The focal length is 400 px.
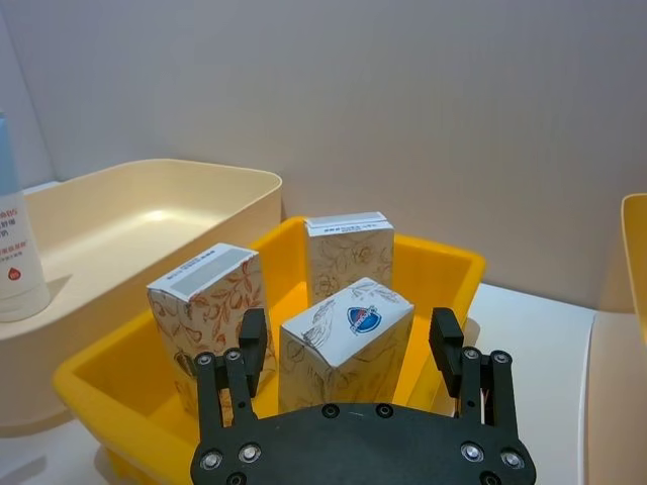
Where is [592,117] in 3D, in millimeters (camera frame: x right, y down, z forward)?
(209, -98, 307)

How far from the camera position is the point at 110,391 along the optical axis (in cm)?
22.8

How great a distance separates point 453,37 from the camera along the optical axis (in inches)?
12.97

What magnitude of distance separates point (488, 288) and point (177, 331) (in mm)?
300

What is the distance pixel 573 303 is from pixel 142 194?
0.531 meters

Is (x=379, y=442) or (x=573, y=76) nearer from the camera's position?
(x=379, y=442)

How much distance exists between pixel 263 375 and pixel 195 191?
333mm

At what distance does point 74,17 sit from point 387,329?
0.621 metres

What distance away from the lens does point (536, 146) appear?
334 millimetres

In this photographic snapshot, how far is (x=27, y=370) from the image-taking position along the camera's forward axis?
233mm

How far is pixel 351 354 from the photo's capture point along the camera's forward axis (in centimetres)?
17.1

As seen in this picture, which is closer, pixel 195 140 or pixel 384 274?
pixel 384 274

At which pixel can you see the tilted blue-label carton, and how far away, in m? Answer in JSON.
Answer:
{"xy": [354, 318], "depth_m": 0.186}

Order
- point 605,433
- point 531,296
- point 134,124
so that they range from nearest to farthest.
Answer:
point 605,433 → point 531,296 → point 134,124

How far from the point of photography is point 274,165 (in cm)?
47.7

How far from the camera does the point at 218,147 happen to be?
0.507 meters

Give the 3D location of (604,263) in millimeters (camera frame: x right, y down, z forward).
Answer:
(245, 18, 346)

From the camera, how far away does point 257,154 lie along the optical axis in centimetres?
48.1
